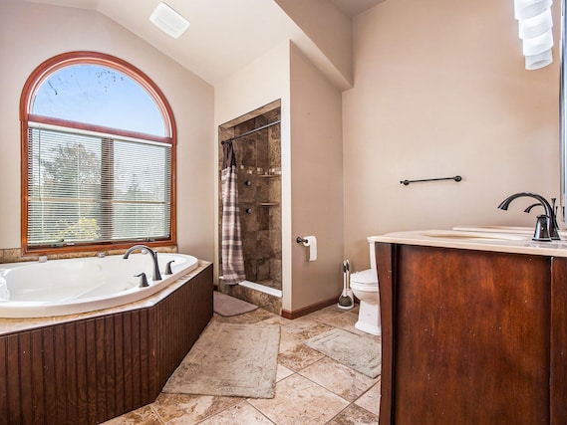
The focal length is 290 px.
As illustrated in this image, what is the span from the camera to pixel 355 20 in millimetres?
3199

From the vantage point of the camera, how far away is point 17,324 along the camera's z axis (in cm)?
121

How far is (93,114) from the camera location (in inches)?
110

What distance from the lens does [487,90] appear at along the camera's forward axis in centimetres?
237

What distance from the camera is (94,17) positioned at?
2792mm

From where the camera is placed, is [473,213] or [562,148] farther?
[473,213]

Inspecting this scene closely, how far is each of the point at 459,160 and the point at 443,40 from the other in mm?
1068

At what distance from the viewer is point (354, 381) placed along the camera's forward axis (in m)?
1.74

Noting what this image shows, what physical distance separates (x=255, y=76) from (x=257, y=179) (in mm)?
1353

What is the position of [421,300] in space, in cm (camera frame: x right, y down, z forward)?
(49, 32, 108)

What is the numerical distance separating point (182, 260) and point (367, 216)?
1878mm

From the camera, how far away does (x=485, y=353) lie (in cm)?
94

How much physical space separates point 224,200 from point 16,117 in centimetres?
197

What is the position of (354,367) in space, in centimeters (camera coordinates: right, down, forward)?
(44, 98, 188)

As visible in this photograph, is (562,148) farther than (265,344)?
No

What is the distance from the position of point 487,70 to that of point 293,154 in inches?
64.8

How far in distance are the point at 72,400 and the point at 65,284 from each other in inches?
58.5

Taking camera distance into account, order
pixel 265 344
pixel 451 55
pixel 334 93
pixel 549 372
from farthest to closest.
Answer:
pixel 334 93 → pixel 451 55 → pixel 265 344 → pixel 549 372

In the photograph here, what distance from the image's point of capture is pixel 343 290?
3.14 m

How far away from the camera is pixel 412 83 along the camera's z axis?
2779 mm

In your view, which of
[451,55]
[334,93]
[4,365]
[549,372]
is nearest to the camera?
[549,372]

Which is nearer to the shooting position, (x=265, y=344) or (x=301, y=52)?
(x=265, y=344)

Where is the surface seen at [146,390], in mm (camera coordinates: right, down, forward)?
(-710, 925, 1490)
